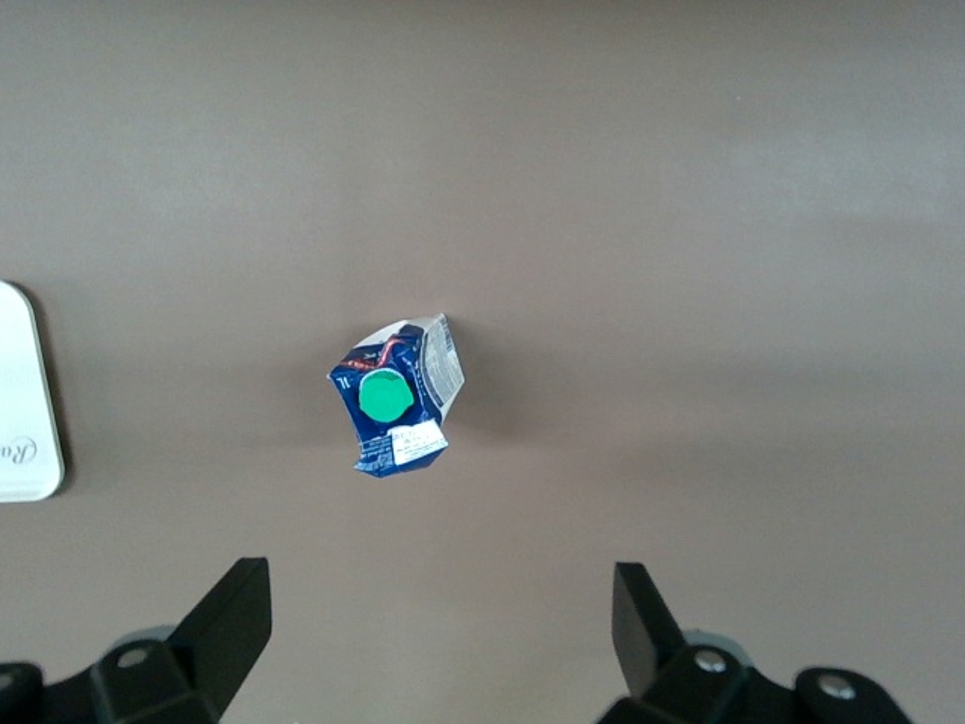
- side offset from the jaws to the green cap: 51 mm to the left.
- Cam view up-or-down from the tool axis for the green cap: Up.
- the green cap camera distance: 375 mm.
